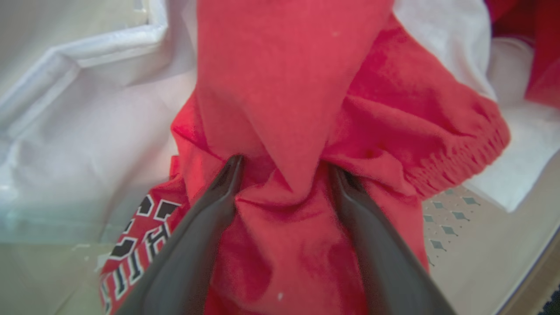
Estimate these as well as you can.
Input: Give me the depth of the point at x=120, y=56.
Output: Around 11 cm.
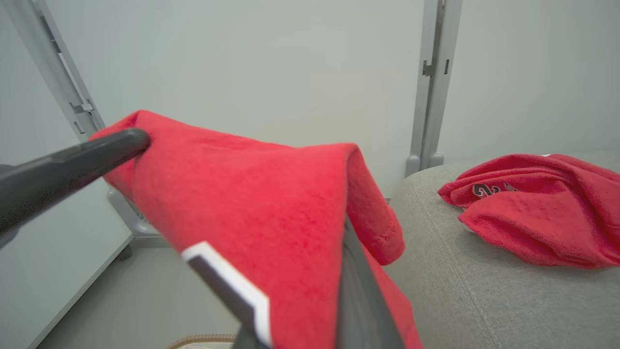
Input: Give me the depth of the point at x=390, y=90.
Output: Around 66 cm.
